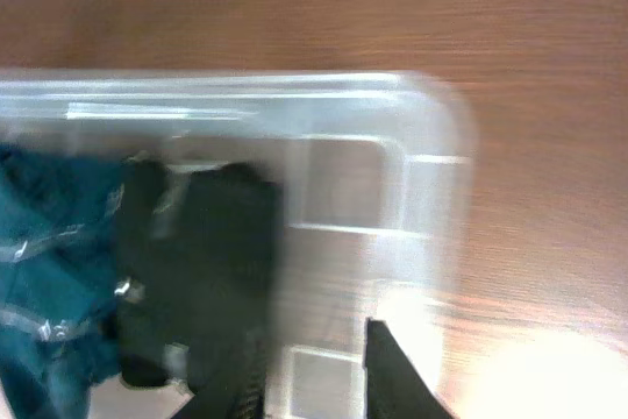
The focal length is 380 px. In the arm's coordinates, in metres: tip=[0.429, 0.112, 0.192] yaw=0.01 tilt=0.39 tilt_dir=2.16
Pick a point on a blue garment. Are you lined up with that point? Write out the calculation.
Blue garment: pixel (42, 196)
Spot straight below the gripper: (358, 226)
Error right in the image: about -0.224 m
Error up in the image: about 0.023 m
Image right, in the arm's axes = (cos(yaw), sin(yaw)) = (cos(0.01), sin(0.01)) = (1.000, 0.010)
Image up, in the arm's axes = (-sin(yaw), cos(yaw)) = (-0.010, 1.000)
Move = error right * image right + error up * image up = -0.224 * (1.000, 0.010) + 0.023 * (-0.010, 1.000) = (-0.224, 0.021) m
Target = tip + move = (0.429, 0.112) + (-0.224, 0.021) = (0.205, 0.133) m
Distance to move = sqrt((-0.224)^2 + 0.021^2) = 0.225 m
Lined up (within 0.02 m)? 0.225 >= 0.02, so no
